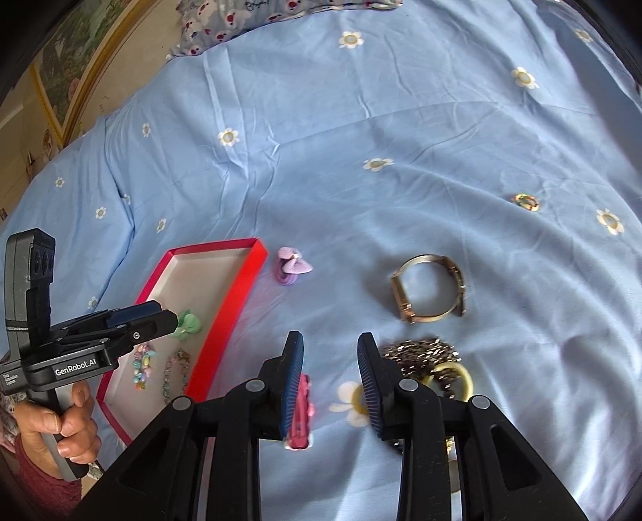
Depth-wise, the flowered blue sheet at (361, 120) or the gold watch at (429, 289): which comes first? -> the gold watch
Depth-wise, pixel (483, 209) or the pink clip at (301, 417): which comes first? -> the pink clip at (301, 417)
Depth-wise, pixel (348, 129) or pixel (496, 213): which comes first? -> pixel (496, 213)
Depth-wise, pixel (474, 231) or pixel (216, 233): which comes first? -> pixel (474, 231)
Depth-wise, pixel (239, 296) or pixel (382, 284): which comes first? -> pixel (382, 284)
